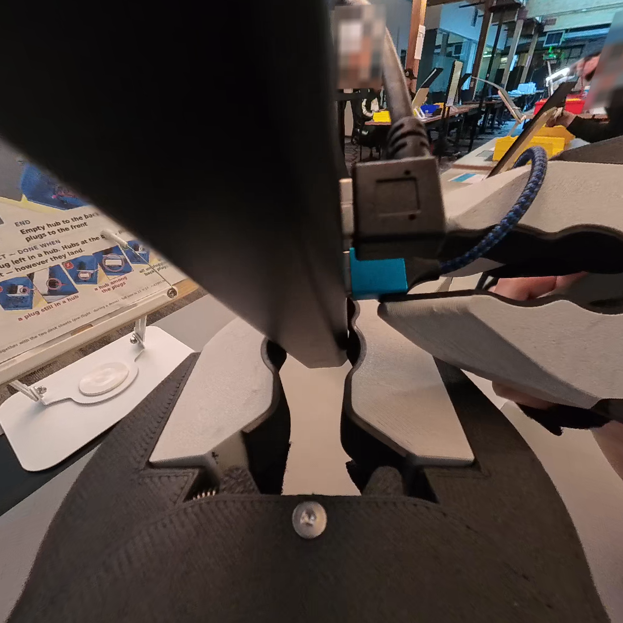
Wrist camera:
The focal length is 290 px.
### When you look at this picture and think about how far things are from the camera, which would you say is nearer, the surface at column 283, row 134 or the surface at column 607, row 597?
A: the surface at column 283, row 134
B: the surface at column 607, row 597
A: the surface at column 283, row 134

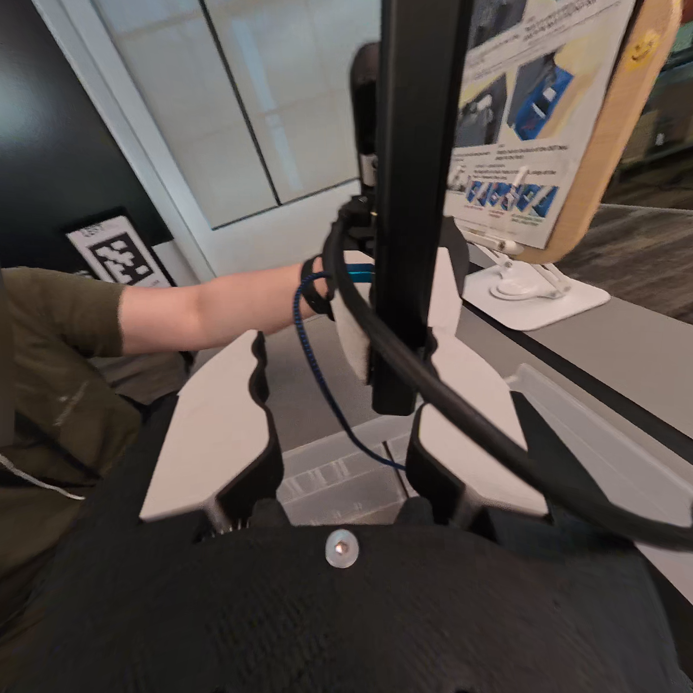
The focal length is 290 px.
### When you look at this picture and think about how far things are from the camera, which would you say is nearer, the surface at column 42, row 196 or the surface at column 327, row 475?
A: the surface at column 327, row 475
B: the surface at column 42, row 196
A: the surface at column 327, row 475

